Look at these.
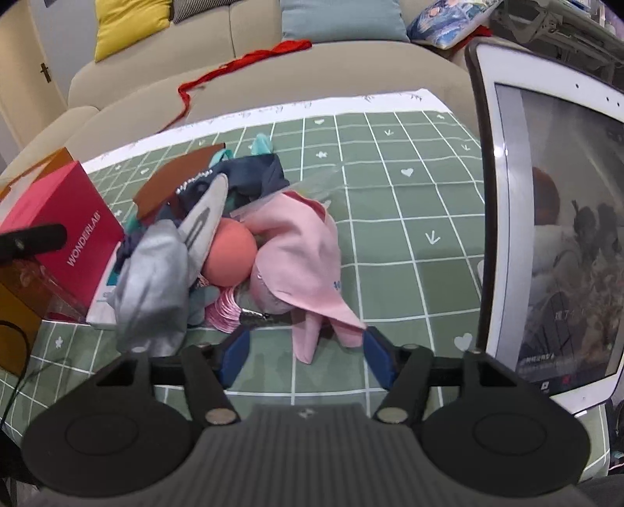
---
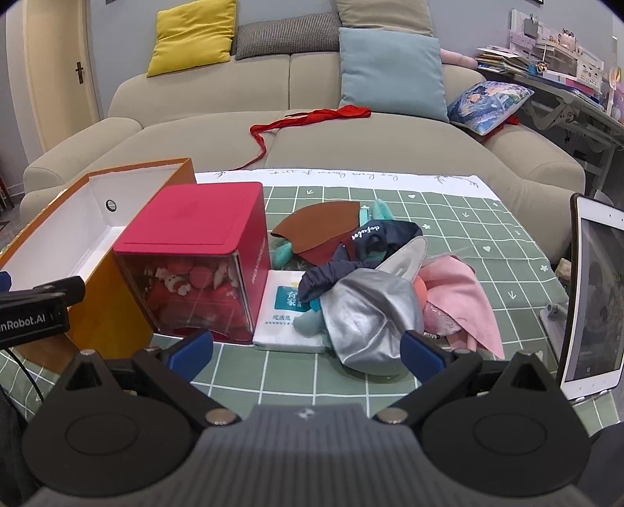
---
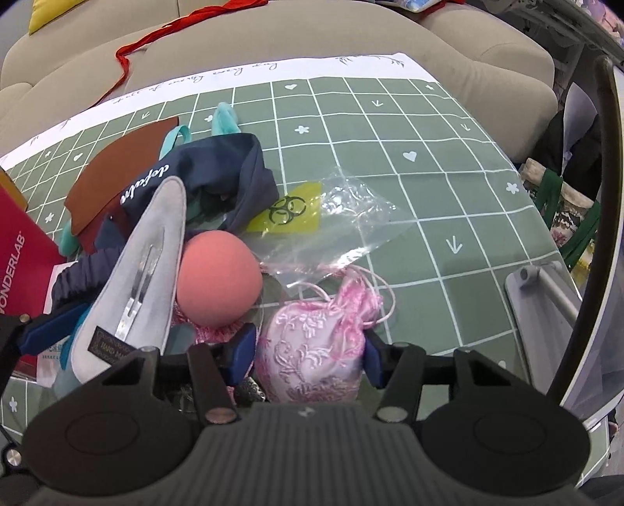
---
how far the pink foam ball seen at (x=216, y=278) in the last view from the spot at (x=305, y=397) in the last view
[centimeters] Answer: 6.8 centimeters
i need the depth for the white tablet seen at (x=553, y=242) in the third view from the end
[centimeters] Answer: 9.7 centimeters
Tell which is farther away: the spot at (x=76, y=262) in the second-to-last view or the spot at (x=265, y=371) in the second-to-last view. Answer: the spot at (x=76, y=262) in the second-to-last view
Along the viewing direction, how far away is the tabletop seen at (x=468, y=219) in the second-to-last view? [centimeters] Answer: 44.3 centimeters
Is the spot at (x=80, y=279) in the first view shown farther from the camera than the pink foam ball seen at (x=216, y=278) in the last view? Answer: yes
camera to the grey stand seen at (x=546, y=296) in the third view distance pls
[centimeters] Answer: 15.2 centimeters
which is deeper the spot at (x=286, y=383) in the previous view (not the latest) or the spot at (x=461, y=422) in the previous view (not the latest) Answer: the spot at (x=286, y=383) in the previous view (not the latest)
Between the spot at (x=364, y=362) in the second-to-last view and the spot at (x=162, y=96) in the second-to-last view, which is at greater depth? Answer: the spot at (x=162, y=96) in the second-to-last view
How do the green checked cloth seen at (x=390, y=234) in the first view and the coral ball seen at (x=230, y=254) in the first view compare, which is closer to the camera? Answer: the coral ball
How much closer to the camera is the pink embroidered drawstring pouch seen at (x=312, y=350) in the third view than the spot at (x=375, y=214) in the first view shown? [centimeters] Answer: 13.3 centimeters
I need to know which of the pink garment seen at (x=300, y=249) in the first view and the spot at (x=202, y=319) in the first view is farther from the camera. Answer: the spot at (x=202, y=319) in the first view
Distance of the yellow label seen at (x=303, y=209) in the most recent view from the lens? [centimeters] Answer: 20.5 centimeters
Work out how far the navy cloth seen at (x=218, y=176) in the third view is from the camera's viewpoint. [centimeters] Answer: 17.8 centimeters
